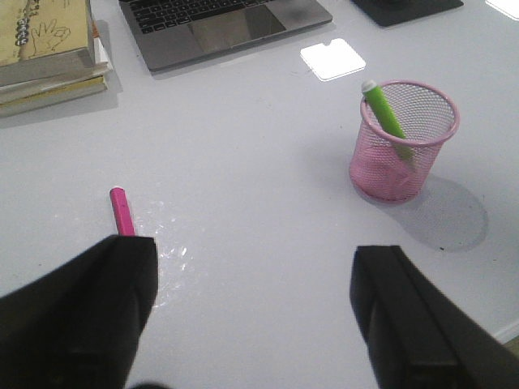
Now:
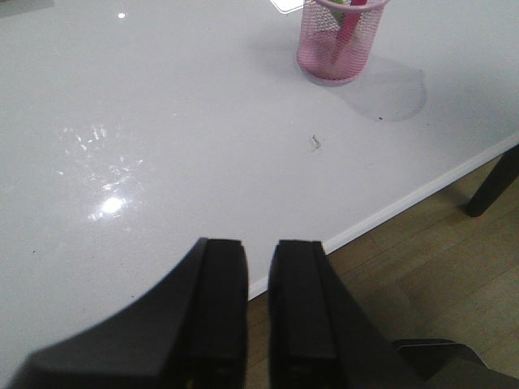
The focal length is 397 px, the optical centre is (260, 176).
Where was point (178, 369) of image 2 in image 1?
on the gripper
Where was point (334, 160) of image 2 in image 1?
hidden
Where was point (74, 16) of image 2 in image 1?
[136, 117]
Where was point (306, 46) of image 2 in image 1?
[362, 166]
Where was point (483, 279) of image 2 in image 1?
out of view
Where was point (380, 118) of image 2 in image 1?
[442, 248]
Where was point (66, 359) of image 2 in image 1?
on the gripper
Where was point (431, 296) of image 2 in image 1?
out of view
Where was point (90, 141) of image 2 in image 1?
hidden
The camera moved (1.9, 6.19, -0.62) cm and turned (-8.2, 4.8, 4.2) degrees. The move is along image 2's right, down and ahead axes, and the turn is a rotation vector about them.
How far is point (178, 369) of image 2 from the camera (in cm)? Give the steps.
In image 1: it moves with the camera, so can't triangulate
Depth by eye ~ 6.8 cm
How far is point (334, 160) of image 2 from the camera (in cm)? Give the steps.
In image 1: hidden, so can't triangulate
Depth by eye ~ 39.2 cm
